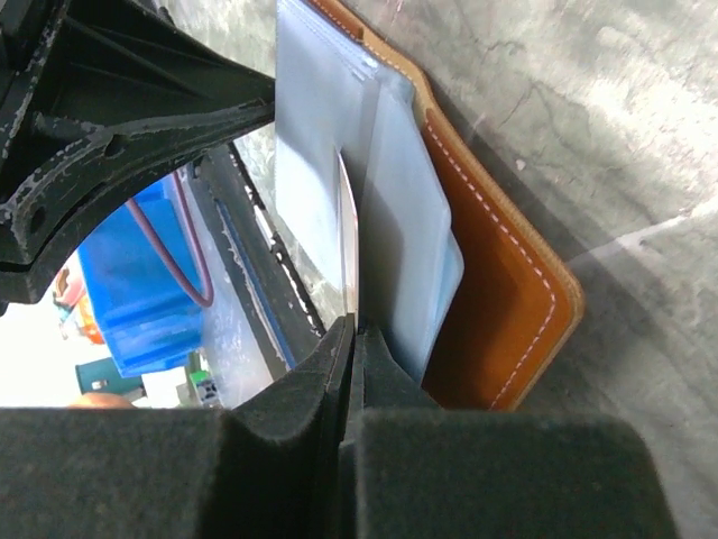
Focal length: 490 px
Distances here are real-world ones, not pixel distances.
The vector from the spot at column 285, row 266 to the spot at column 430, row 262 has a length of 167 millimetres.
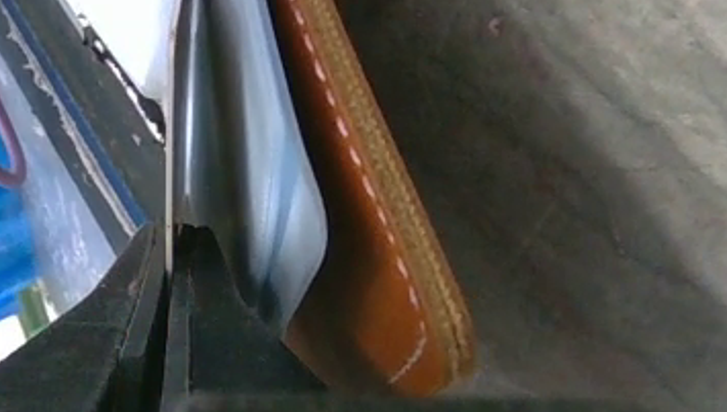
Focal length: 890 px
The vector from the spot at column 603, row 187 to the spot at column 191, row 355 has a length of 46 millimetres.
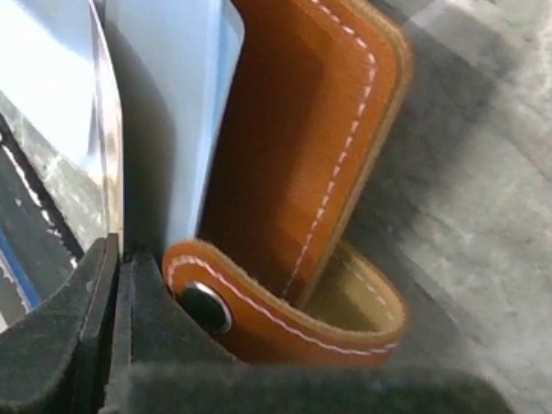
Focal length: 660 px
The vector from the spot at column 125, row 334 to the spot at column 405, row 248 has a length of 50 millimetres.
